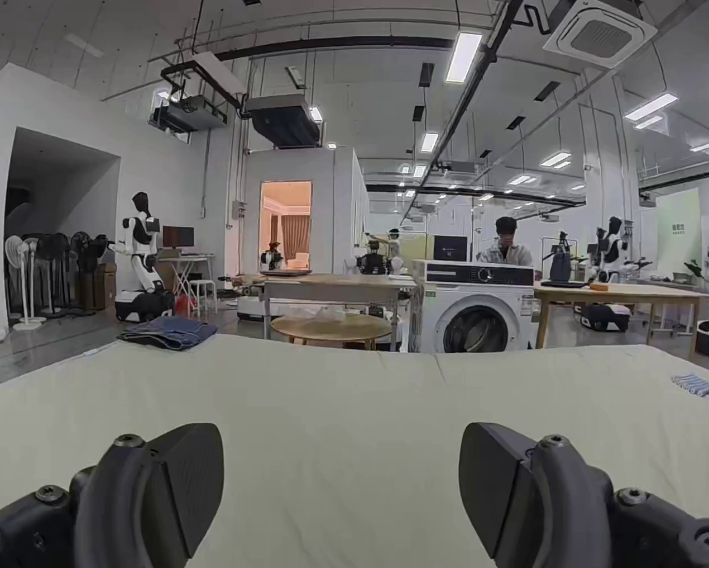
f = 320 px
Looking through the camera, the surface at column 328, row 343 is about 178.7 centimetres away.
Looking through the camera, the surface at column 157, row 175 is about 478.1 centimetres away.
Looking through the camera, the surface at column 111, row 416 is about 43.8 centimetres away.
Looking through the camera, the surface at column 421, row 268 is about 162.5 centimetres away.
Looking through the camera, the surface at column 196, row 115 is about 492.8 centimetres away.
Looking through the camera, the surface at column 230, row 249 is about 617.5 centimetres away.
